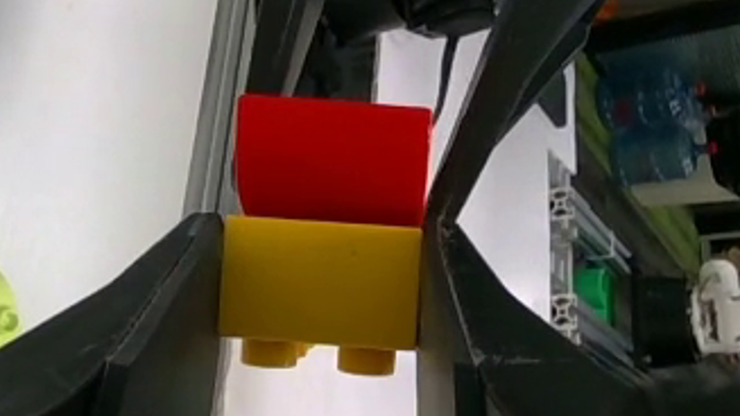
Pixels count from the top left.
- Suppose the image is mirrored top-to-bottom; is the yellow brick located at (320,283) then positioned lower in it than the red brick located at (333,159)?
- No.
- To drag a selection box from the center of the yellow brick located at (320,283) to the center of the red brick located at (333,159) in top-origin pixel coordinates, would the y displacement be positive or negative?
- Negative.
